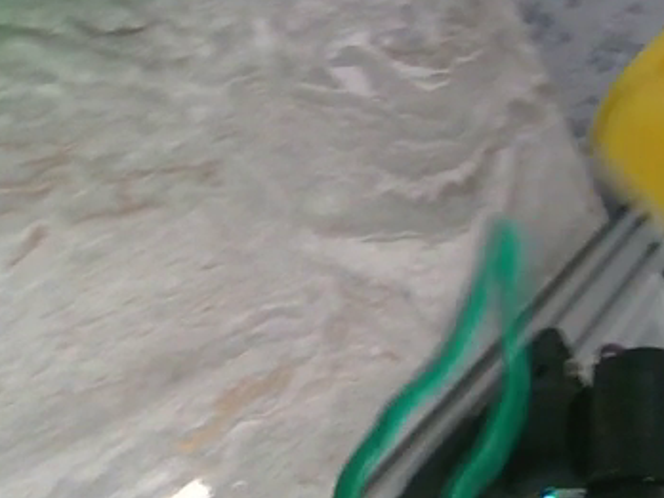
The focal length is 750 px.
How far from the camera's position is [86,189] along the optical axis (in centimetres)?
34.4

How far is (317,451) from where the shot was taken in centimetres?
39.8

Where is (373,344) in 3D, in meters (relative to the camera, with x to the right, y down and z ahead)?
(0.024, 0.057, 0.442)

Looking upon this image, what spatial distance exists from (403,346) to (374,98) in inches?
6.30

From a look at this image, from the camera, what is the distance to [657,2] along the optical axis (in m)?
0.627

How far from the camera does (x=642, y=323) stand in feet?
2.167

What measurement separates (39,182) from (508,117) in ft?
1.238

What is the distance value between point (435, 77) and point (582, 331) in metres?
0.234

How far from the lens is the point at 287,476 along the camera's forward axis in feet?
1.251

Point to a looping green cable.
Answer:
(352, 481)

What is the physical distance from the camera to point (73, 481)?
0.310 meters

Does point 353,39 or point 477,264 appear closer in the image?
point 353,39

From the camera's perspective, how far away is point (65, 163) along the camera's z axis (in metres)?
0.340

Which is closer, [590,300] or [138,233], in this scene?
[138,233]

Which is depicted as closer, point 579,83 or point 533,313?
point 533,313

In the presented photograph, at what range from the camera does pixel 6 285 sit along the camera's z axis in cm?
31.0

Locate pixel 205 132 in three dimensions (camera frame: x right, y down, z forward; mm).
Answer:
(-66, -61, 394)

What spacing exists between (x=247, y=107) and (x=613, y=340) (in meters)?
0.382
